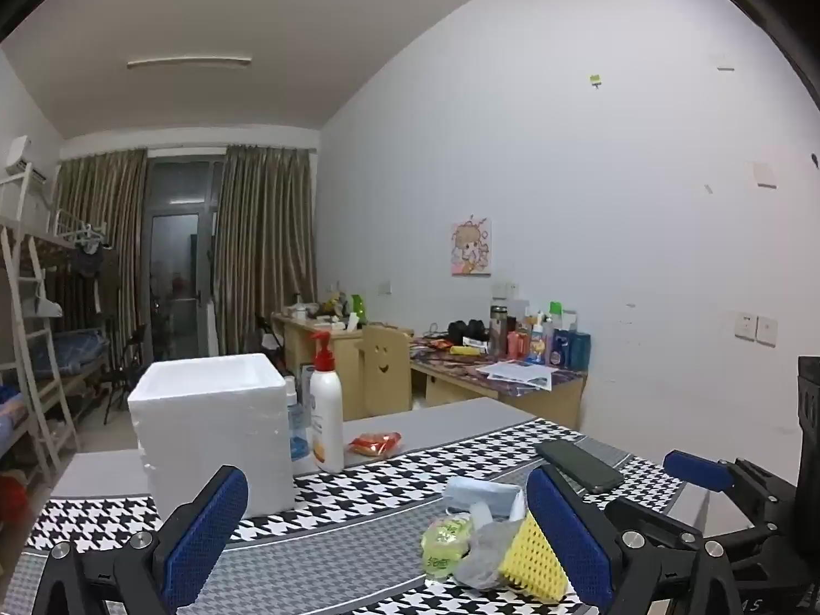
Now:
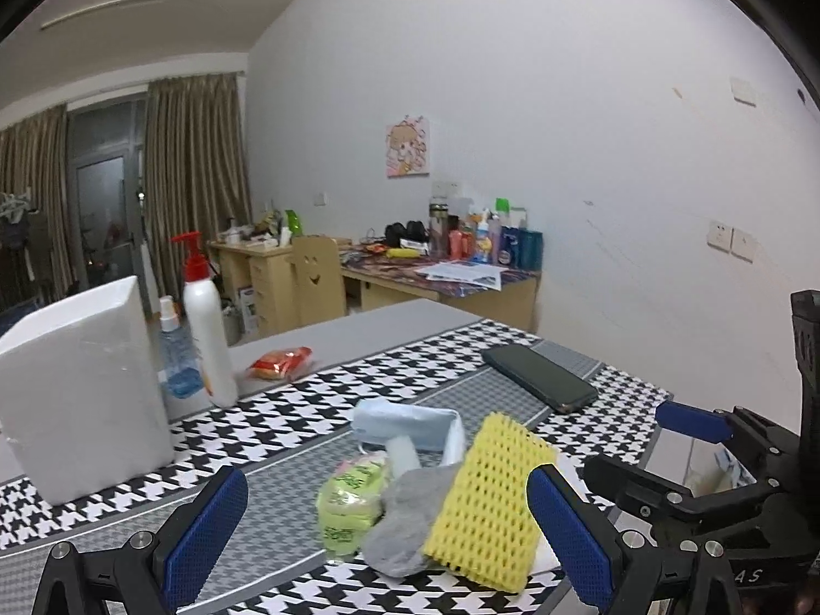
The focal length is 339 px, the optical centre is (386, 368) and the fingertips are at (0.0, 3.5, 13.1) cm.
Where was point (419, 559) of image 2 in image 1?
[494, 578]
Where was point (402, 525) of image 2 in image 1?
[482, 557]
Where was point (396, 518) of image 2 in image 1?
[477, 552]
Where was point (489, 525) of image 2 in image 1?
[541, 555]
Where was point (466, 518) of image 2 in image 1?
[527, 550]
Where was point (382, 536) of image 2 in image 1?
[469, 563]
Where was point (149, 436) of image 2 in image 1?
[278, 487]
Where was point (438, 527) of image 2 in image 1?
[509, 555]
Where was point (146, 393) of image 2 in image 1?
[284, 454]
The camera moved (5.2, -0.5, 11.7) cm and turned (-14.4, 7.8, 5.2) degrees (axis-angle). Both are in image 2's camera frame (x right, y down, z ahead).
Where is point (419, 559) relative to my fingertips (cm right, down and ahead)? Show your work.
Match in image 1: (494, 578)
Lens distortion: too large to triangulate
Depth by eye ≈ 17.6 cm
Right of the camera ≈ 2.0 cm
Down from the camera ≈ 11.2 cm
From the fingertips = (right, down, depth) - fingertips = (2.0, 11.2, 17.6) - (0.0, 3.5, 13.1) = (2.0, 7.7, 4.5) cm
Would closing now pinch that exact spot? no
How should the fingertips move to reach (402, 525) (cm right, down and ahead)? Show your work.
Match in image 1: (482, 557)
Lens distortion: too large to triangulate
Depth by eye ≈ 19.9 cm
Right of the camera ≈ 1.0 cm
Down from the camera ≈ 9.9 cm
From the fingertips = (right, down, depth) - fingertips = (1.0, 9.9, 19.9) - (0.0, 3.5, 13.1) = (1.0, 6.4, 6.8) cm
Would closing now pinch that exact spot? no
